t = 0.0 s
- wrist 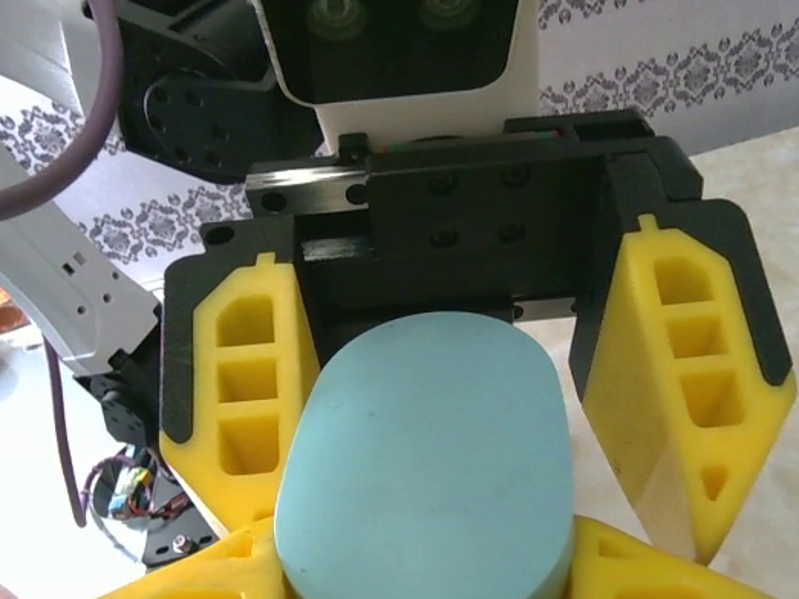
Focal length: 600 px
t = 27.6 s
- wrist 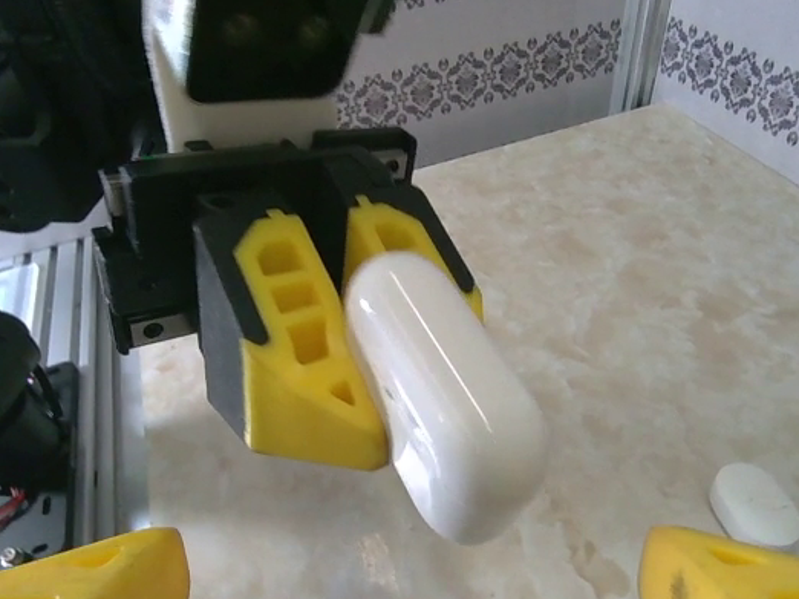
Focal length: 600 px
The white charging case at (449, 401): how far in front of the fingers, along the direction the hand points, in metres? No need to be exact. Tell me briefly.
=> Estimated 0.03 m.
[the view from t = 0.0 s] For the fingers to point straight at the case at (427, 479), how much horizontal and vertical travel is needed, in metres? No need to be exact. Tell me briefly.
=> Just 0.00 m right and 0.02 m up.
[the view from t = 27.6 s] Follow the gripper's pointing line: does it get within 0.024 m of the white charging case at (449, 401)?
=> yes
